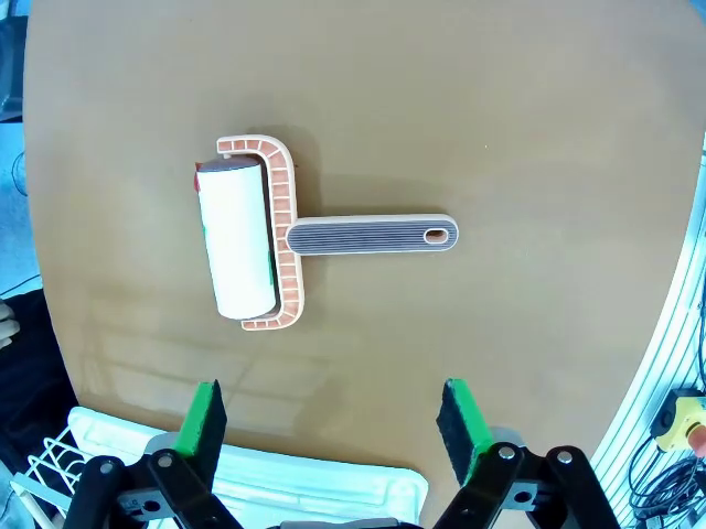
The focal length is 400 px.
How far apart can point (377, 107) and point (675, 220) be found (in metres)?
0.256

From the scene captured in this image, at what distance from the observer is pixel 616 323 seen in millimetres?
293

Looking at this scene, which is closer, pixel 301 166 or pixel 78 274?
pixel 301 166

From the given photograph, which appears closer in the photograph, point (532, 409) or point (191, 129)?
point (191, 129)

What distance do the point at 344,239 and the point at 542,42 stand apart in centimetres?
19.2

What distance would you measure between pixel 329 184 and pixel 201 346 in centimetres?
19.1

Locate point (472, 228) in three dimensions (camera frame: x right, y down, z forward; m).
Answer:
(0.086, -0.031, 0.278)

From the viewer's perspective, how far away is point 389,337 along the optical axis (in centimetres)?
32.3

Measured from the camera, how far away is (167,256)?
30.7 cm

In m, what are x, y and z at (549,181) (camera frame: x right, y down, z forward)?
(0.140, -0.064, 0.256)

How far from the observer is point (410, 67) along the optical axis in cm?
23.6

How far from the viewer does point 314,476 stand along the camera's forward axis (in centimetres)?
35.3

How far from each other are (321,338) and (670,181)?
31.7 centimetres

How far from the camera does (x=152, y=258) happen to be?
0.310 metres

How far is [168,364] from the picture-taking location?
0.358m

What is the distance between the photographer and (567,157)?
24.7cm

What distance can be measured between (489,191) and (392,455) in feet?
0.900

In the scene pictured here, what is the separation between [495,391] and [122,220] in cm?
35.9

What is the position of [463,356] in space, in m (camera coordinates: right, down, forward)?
(0.093, 0.071, 0.322)

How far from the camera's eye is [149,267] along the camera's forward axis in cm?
31.4
